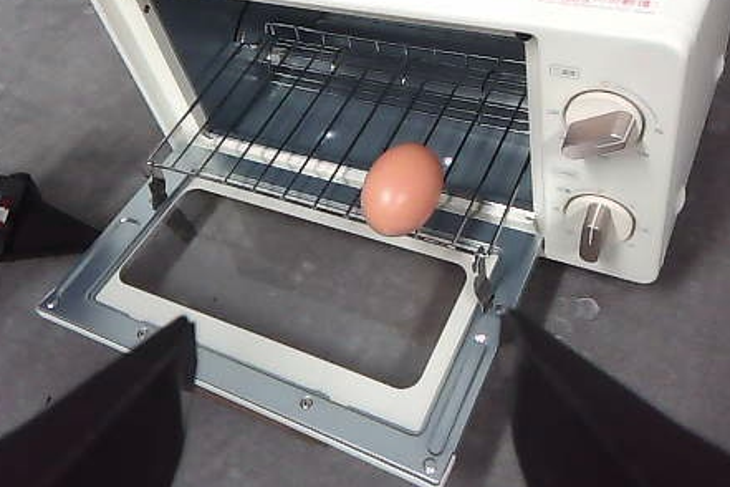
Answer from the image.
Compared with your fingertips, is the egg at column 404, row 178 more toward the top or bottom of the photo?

top

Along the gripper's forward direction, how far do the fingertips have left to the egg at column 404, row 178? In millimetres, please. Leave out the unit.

284

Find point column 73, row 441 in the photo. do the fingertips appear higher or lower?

higher

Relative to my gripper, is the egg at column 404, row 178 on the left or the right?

right

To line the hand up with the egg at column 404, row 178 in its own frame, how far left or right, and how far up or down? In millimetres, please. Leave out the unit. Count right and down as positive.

33, 90

